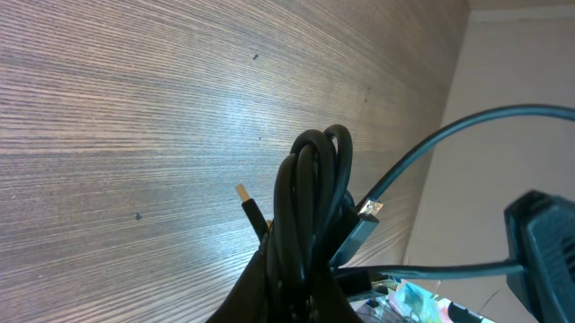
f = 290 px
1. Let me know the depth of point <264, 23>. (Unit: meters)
Depth: 0.289 meters.
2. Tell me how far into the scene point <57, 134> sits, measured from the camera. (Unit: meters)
Around 0.189 meters.
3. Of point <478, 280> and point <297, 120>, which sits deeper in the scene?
Probably point <478, 280>.
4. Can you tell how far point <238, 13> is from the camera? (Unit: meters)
That's 0.264 meters.
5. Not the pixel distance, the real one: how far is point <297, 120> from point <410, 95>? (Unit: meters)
About 0.348 meters apart.
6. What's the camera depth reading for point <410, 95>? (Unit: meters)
0.599 meters or so.
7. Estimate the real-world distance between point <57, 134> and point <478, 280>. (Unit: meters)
I get 0.945 meters.
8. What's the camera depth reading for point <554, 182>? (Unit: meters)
Depth: 0.665 meters.
